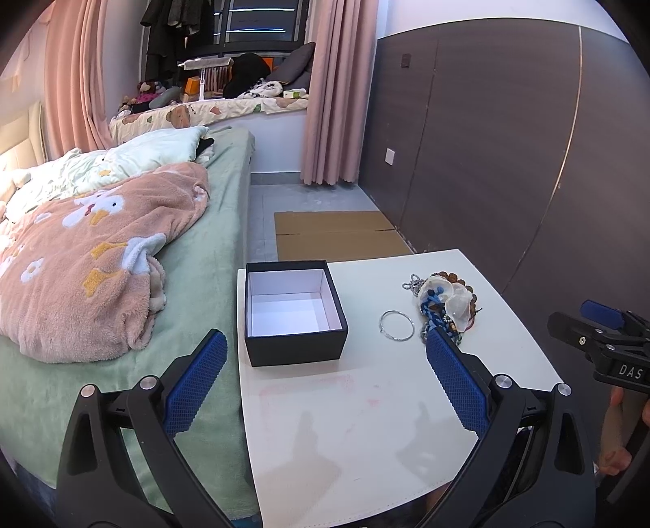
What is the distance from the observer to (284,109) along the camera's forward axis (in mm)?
1482

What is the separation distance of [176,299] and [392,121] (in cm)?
148.8

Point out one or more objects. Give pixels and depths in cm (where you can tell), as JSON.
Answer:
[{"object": "black box", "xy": [295, 317], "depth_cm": 32.7}, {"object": "bed", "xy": [122, 244], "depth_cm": 29.5}, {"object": "white table", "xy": [358, 427], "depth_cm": 21.7}, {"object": "silver bangle", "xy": [397, 325]}, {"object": "dark wardrobe wall", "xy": [508, 142], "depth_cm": 61.0}]

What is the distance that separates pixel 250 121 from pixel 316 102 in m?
0.477

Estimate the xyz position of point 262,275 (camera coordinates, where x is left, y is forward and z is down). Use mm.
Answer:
(84, 326, 21)

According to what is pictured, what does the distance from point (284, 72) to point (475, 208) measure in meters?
1.711

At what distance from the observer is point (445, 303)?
1.048 feet

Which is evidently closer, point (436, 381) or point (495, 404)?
point (495, 404)

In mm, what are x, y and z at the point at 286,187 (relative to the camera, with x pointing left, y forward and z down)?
(288, 1808, -549)

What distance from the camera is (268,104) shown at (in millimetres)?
1441

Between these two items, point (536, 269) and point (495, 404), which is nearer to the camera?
point (495, 404)

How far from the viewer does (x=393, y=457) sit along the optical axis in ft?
0.618

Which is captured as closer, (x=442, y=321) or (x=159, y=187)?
(x=442, y=321)

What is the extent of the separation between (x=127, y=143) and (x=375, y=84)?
5.138ft

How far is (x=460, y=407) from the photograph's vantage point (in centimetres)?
6.8

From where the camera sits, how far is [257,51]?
178.9 centimetres

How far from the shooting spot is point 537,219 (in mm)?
555

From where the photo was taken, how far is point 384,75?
50.38 inches
